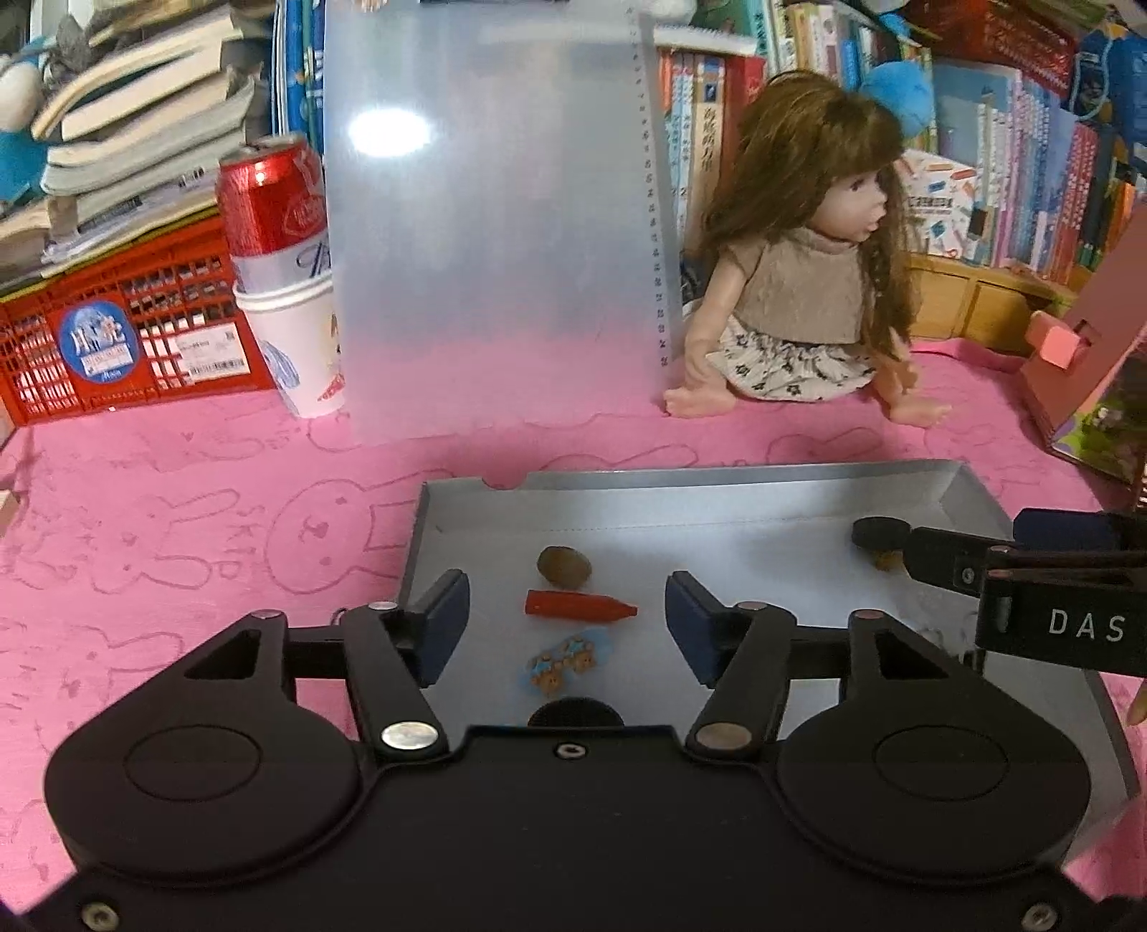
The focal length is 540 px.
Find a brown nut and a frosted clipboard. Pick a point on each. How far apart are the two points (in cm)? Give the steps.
Brown nut: at (564, 563), depth ≈ 23.1 cm
Frosted clipboard: at (495, 229), depth ≈ 31.4 cm
Difference across the image ≈ 19.4 cm
Depth difference = 31.4 − 23.1 = 8.3 cm
Total distance = √(difference across the image² + depth difference²) = √(19.4² + 8.3²) = 21.1 cm
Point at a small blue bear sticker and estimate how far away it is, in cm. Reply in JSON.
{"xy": [567, 661], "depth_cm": 19.3}
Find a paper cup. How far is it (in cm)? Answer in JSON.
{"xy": [282, 287], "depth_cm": 27.4}
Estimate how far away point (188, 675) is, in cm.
6.3
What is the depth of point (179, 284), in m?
0.31
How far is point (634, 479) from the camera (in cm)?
25.2
